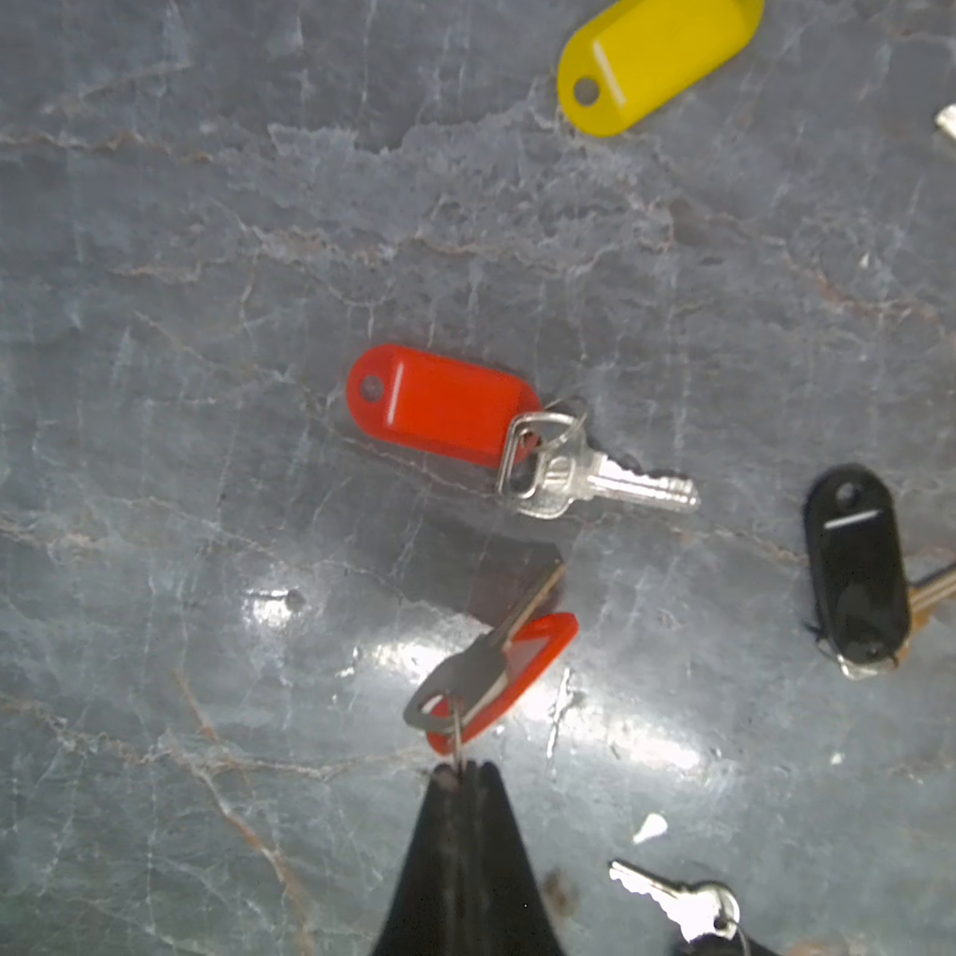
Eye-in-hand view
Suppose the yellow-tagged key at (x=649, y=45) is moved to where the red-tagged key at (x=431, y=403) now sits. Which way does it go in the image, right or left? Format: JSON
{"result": "left"}
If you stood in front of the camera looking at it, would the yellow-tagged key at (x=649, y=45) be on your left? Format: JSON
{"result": "yes"}
